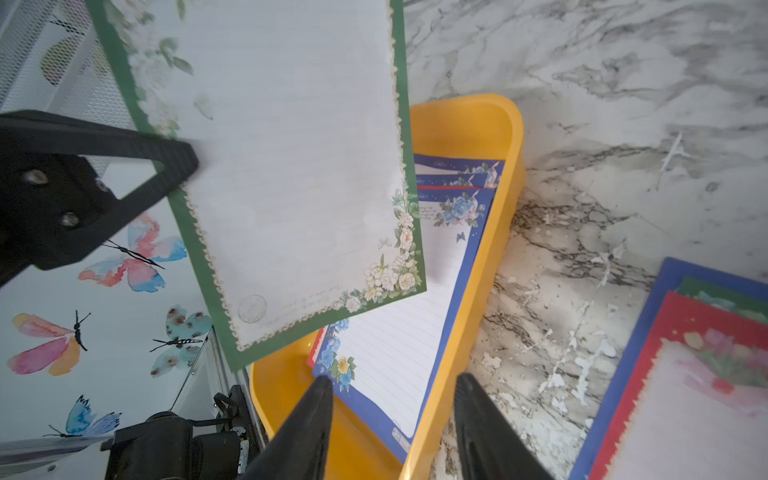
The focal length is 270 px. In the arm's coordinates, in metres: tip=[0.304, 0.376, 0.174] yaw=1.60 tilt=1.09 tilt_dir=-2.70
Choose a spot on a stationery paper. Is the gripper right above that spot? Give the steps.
Stationery paper: pixel (270, 81)
Where the gripper would land: (517, 393)
Gap right in the picture ≈ -0.036 m
Gap up in the picture ≈ 0.132 m
Picture right, in the arm's axes = (cos(yaw), sin(yaw)) = (cos(1.60), sin(1.60)) = (-0.029, 1.000)
Picture up, in the arm's axes = (-sin(yaw), cos(yaw)) = (-1.000, -0.029)
Move = gap right * picture right + gap up * picture up = -0.036 * (-0.029, 1.000) + 0.132 * (-1.000, -0.029) = (-0.131, -0.040) m
Target = tip + move = (0.304, 0.376) + (-0.131, -0.040) = (0.173, 0.336) m
Length of the move = sqrt((-0.131)^2 + (-0.040)^2) = 0.137 m
Lined up (within 0.02 m)? 0.137 >= 0.02, so no
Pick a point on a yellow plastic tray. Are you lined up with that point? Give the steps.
Yellow plastic tray: pixel (468, 127)
Where the gripper would land: (517, 393)
Gap right in the picture ≈ 0.014 m (measured parallel to the ground, though from here the point appears left of the landing spot)
Gap up in the picture ≈ 0.219 m
Picture right, in the arm's axes = (cos(yaw), sin(yaw)) = (cos(1.60), sin(1.60)) = (-0.029, 1.000)
Picture up, in the arm's axes = (-sin(yaw), cos(yaw)) = (-1.000, -0.029)
Move = gap right * picture right + gap up * picture up = 0.014 * (-0.029, 1.000) + 0.219 * (-1.000, -0.029) = (-0.219, 0.008) m
Target = tip + move = (0.304, 0.376) + (-0.219, 0.008) = (0.085, 0.384) m
Length of the move = sqrt((-0.219)^2 + 0.008^2) = 0.219 m
Lined up (within 0.02 m)? 0.219 >= 0.02, so no
